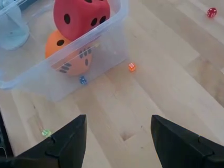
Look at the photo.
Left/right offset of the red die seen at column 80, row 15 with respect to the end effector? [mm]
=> 53 millimetres left
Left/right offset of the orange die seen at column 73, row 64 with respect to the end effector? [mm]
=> 66 millimetres left
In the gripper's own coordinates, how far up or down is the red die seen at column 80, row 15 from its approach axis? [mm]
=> 78 millimetres up
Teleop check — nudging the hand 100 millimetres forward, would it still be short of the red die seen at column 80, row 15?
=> yes
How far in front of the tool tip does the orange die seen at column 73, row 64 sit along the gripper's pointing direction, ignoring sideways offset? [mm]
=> 204 millimetres
